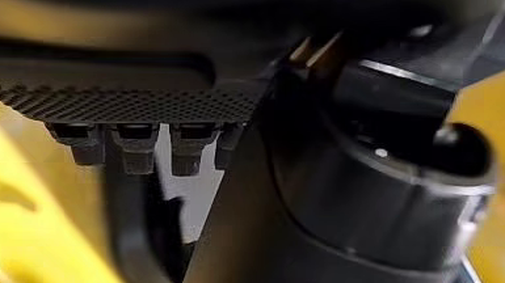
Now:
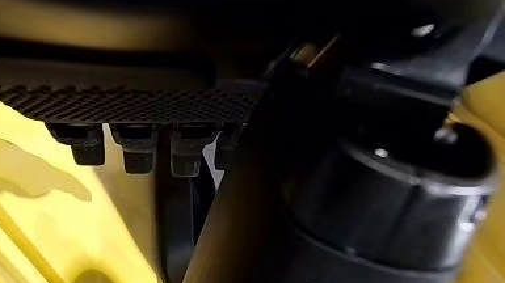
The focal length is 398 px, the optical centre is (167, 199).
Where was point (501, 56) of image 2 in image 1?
on the gripper
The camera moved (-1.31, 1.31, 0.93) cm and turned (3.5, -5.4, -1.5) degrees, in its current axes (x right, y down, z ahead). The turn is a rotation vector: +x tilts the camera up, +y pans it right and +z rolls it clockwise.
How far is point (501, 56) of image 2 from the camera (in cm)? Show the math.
In image 1: it moves with the camera, so can't triangulate
Depth by eye ~ 6.0 cm
